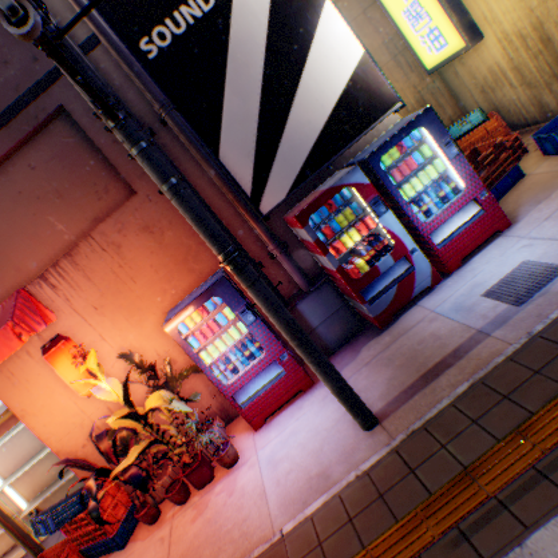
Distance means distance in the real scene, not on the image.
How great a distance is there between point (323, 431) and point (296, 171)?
3.65 metres

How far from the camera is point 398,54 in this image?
1016cm

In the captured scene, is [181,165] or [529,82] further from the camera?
[529,82]

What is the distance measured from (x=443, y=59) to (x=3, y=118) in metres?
8.51

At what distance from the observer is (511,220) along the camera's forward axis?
6542 millimetres

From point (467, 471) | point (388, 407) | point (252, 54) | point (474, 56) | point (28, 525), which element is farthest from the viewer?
point (474, 56)

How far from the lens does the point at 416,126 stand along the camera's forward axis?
5.93 meters

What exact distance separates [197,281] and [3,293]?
309 centimetres

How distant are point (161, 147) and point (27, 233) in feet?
8.37

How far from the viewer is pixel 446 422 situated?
4125 millimetres

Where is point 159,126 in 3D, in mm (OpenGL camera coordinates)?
(-1781, 2257, -6183)

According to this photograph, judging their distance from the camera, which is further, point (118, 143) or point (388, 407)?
point (118, 143)

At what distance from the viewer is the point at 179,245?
6.49m

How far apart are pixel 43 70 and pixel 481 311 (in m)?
6.62

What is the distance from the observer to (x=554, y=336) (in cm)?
417

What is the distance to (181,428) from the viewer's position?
602 centimetres

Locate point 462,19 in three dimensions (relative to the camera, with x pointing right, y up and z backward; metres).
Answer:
(3.41, 4.91, -8.44)

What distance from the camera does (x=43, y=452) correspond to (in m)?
8.01

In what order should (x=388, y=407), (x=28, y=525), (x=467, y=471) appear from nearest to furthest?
(x=467, y=471), (x=388, y=407), (x=28, y=525)

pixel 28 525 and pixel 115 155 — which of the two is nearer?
pixel 115 155

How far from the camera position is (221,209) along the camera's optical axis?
6516mm

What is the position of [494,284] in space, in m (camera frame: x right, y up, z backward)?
(2.58, -0.06, -5.47)

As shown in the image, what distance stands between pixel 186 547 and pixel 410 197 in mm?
5370
